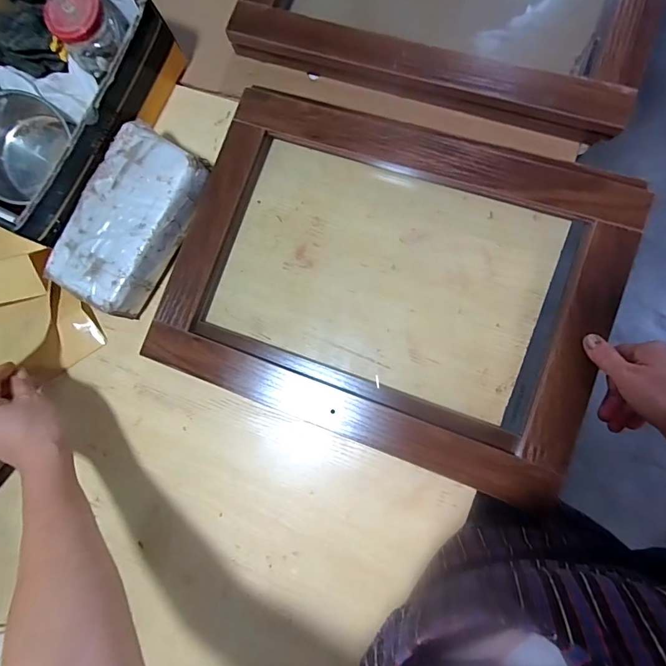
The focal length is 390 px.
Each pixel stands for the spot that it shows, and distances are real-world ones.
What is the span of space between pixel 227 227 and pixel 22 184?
11.90 inches

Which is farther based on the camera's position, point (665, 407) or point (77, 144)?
point (77, 144)

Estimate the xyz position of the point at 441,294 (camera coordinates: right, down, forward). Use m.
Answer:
(0.125, -0.044, 0.443)

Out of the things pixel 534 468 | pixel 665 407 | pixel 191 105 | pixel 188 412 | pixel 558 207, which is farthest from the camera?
pixel 191 105

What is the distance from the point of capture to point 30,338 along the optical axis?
1.571 feet

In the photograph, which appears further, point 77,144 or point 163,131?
point 163,131

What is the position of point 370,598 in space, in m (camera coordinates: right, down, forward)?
(0.041, 0.293, 0.423)

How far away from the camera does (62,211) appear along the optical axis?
0.454m

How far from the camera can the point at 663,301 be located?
129.4 centimetres

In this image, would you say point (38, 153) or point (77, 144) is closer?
point (77, 144)

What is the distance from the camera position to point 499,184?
0.423 metres

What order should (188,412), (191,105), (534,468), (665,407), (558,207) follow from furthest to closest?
(191,105), (188,412), (558,207), (534,468), (665,407)

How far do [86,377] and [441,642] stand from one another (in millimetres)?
480

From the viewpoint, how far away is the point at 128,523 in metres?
0.473

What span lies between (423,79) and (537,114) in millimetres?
136

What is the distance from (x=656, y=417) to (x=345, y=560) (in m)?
0.337

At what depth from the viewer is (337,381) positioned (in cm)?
43.4

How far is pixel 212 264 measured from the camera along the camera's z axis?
45.9 centimetres

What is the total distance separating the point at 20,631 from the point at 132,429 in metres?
0.230

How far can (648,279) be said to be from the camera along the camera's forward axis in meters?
1.307

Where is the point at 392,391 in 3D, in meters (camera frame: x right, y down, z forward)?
(0.066, 0.066, 0.430)

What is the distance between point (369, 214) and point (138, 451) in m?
0.404

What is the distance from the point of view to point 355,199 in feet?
1.553
